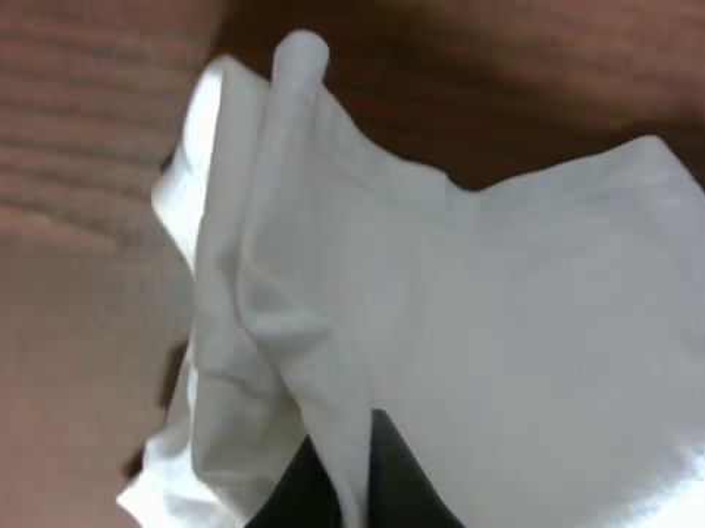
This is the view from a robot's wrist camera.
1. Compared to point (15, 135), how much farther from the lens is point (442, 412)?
3.4 centimetres.
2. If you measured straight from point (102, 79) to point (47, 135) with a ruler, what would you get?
2.7 centimetres.
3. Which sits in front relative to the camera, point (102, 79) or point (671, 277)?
Point (102, 79).
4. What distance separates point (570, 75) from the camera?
15.7 centimetres.
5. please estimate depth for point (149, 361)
20.0 centimetres.
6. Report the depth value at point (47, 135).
15.3 centimetres.
